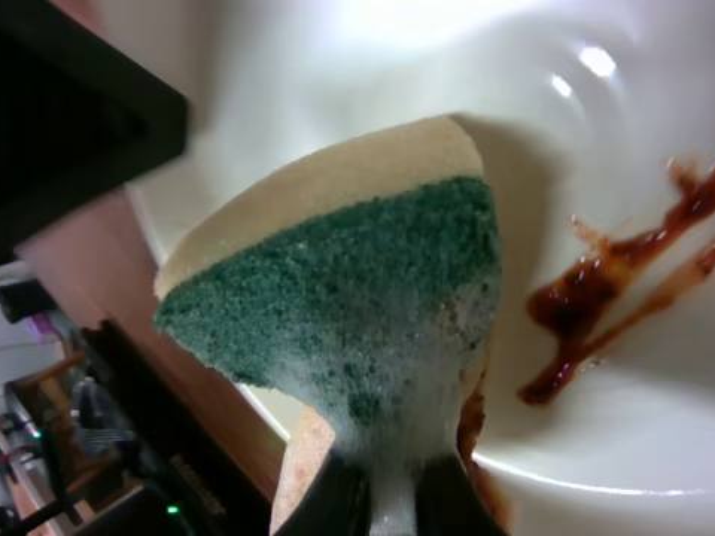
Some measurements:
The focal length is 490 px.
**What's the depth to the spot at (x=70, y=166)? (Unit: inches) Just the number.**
3.9

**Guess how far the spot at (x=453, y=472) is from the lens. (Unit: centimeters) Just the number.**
6.8

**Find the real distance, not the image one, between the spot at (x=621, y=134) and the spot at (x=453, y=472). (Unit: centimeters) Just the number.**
6.7

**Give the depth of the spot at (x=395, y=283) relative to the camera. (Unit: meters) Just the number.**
0.074

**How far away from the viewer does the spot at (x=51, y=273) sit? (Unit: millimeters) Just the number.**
419

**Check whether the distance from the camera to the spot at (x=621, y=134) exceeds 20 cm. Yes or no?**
no

